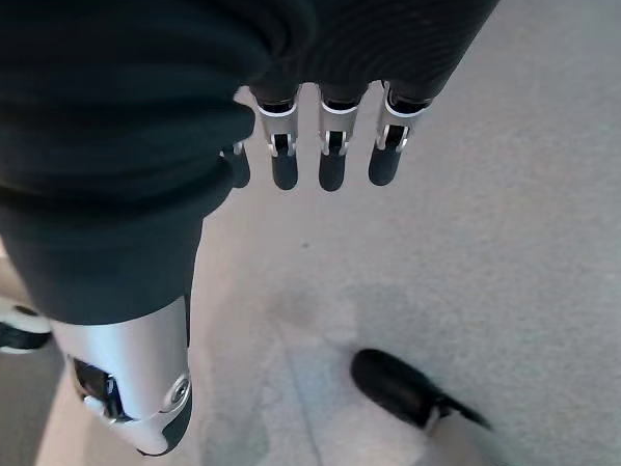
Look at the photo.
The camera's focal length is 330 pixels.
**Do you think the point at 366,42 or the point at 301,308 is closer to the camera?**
The point at 366,42

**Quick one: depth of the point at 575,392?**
42.1 centimeters

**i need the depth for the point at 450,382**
45.2 centimeters

